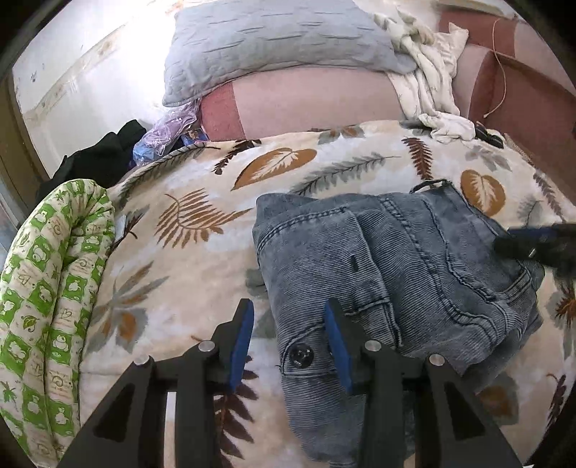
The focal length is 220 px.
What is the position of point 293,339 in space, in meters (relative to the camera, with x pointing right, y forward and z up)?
(0.003, 0.118, -0.052)

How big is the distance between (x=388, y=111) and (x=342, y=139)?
0.624 feet

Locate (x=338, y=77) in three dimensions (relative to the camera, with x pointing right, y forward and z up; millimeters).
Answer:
(128, 415, 423)

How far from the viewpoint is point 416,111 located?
1.408ft

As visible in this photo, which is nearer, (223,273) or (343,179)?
(223,273)

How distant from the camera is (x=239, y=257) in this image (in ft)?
0.82

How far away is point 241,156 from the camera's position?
0.44m

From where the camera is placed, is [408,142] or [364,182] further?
[408,142]

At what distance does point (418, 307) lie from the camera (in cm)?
11.4

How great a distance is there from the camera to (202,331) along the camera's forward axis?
7.60 inches

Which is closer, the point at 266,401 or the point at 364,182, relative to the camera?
the point at 266,401

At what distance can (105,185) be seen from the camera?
43.1 cm

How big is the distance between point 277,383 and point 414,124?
0.64 m

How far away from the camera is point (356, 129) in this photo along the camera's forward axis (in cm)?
45.3

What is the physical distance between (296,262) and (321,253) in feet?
0.06

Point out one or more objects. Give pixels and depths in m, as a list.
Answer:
- plush leaf-print blanket [202,230]: 0.296 m
- pants [396,274]: 0.129 m
- black button [301,355]: 0.111 m

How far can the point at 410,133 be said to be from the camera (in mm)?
435

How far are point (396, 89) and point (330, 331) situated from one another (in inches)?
24.38
